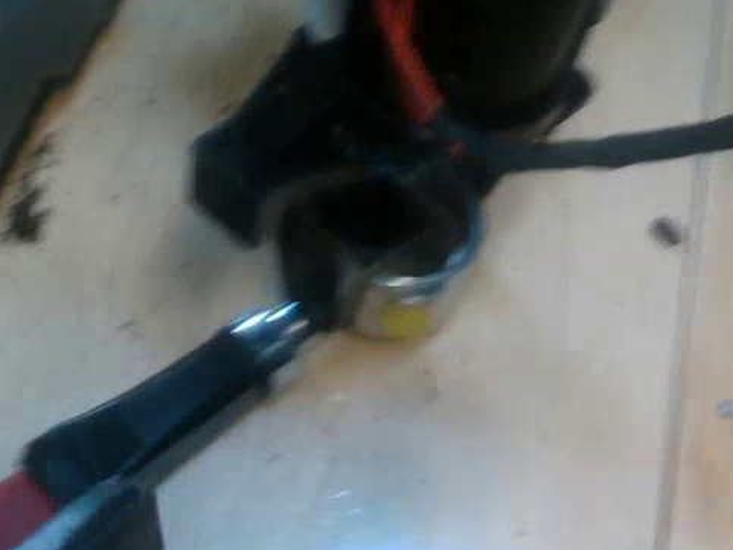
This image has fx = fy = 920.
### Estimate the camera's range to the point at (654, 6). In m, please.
It's 0.405 m away.

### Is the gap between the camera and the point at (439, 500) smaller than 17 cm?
nope

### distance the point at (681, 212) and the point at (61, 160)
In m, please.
approx 0.230 m

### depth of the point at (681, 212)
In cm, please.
35.1 cm.

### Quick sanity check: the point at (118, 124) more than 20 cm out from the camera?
yep

